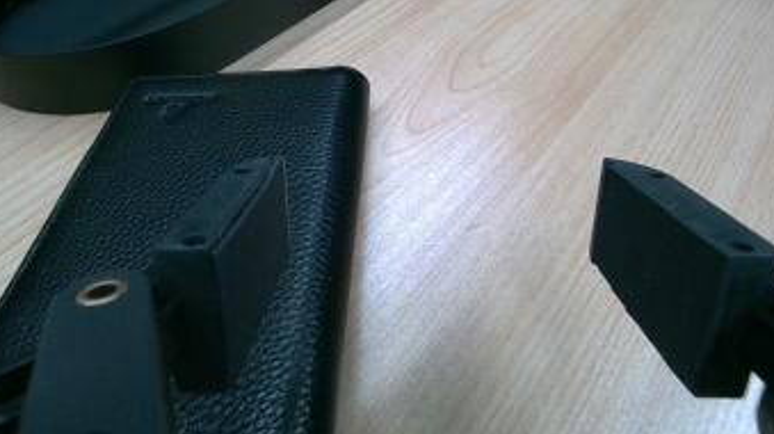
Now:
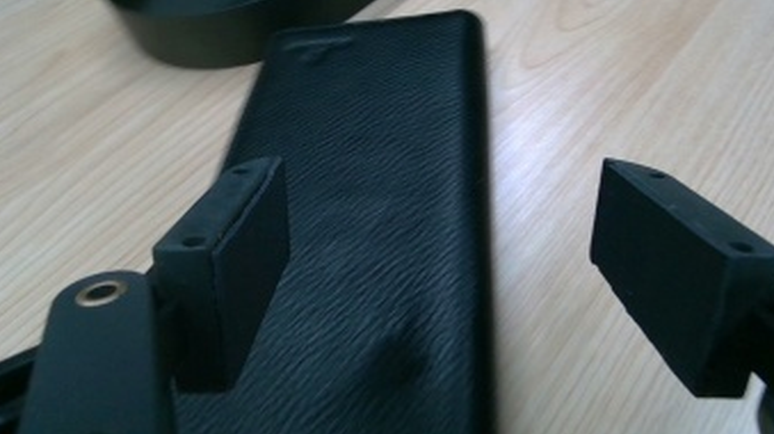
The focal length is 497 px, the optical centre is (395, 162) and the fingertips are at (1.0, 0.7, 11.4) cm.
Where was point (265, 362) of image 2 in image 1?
out of view
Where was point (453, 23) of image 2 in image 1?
[333, 80]
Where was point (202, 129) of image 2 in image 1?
[35, 189]
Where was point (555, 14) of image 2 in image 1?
[449, 73]
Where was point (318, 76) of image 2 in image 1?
[175, 133]
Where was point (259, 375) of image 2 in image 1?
out of view
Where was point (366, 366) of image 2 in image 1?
out of view
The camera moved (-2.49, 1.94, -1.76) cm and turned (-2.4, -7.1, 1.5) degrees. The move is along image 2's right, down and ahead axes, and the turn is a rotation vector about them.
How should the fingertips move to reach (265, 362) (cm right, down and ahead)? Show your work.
Same point in image 1: out of view, so can't triangulate
Depth by eye ~ 12.7 cm
Right of the camera = (x - centre x) * depth / focal length = (265 - 395) * 12.7 / 497 = -3.3 cm
Down from the camera = (y - centre y) * depth / focal length = (362 - 162) * 12.7 / 497 = 5.1 cm
Offset = (right, down, depth) - fingertips = (-3.3, 5.1, 12.7) - (1.0, 0.7, 11.4) = (-4.3, 4.4, 1.3) cm
Between the fingers? no
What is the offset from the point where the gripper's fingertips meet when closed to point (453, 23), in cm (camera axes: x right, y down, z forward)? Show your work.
Same point in image 1: (333, 80)
Lens distortion: small
Corrected for the turn = (333, 80) rotated by (2.4, 7.1, -1.5) degrees = (392, 60)
Disparity in x = 392 - 453 = -61 px
Pixels from centre = 392 - 395 = -3 px
Depth = (focal length * move right - pixels from centre * move ahead) / disparity = (497 * (-2.49) - (-3) * (-1.76)) / (-61) = (-1237.53 - 5.28) / (-61) = -1242.81 / (-61) = 20.4 cm
Right of the camera = (x - centre x) * depth / focal length = (453 - 395) * 20.4 / 497 = 2.4 cm
Down from the camera = (y - centre y) * depth / focal length = (23 - 162) * 20.4 / 497 = -5.7 cm
Offset = (right, down, depth) - fingertips = (2.4, -5.7, 20.4) - (1.0, 0.7, 11.4) = (1.4, -6.4, 9.0) cm
Between the fingers? no
